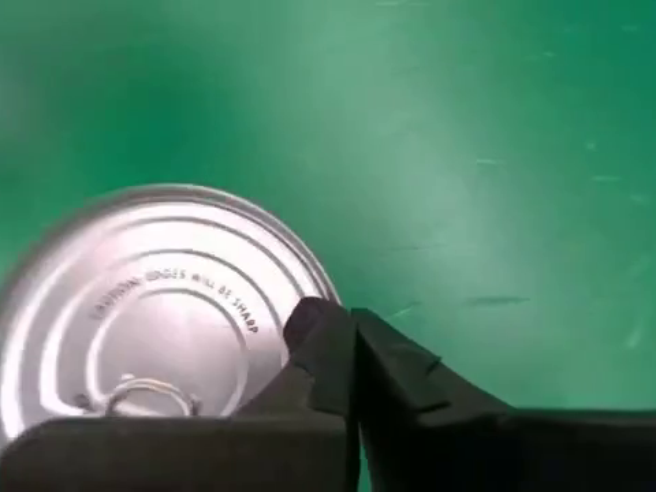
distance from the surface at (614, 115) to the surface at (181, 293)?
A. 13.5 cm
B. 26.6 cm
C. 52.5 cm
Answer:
A.
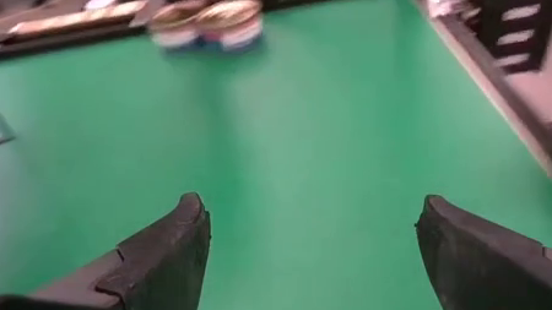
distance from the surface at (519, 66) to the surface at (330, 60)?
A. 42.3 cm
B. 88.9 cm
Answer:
A.
